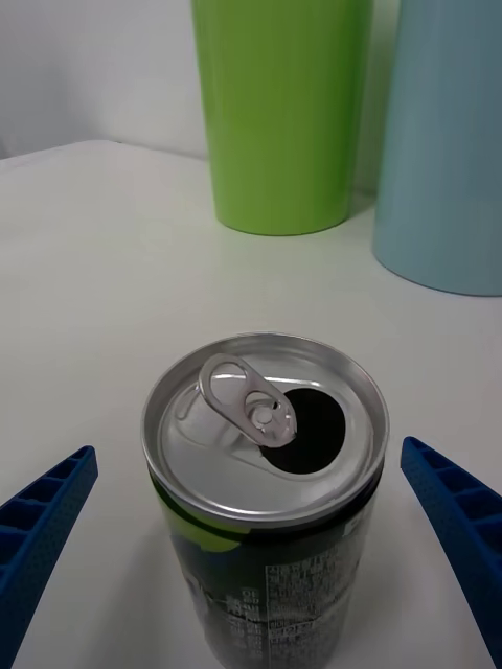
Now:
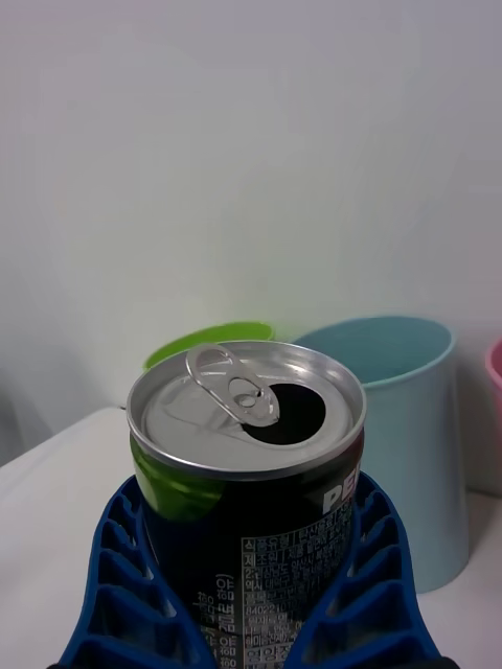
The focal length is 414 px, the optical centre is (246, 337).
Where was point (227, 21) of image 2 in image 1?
out of view
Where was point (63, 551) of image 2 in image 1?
[36, 230]
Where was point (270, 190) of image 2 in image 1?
out of view
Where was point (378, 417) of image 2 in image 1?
out of view
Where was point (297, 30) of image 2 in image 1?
out of view
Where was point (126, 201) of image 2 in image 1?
out of view
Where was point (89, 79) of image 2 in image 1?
out of view
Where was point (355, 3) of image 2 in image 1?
out of view
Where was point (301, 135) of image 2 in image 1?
out of view
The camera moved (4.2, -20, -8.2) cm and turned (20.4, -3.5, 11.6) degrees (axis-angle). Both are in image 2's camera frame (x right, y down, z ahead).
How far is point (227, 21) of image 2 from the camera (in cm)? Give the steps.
Match in image 1: out of view, so can't triangulate
Estimated depth ≈ 43.1 cm
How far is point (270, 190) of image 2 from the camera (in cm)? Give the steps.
Match in image 1: out of view, so can't triangulate
Estimated depth ≈ 47.9 cm
